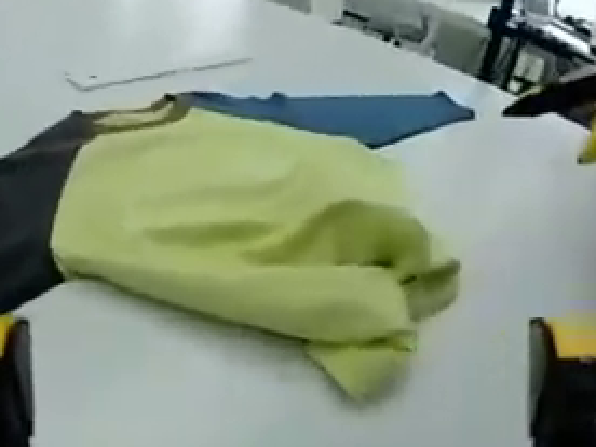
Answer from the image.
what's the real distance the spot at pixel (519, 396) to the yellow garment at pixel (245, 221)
0.228 m
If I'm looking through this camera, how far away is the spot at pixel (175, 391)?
0.222 m
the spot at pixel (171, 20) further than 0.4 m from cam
Yes
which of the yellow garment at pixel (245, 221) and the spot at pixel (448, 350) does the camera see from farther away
The yellow garment at pixel (245, 221)
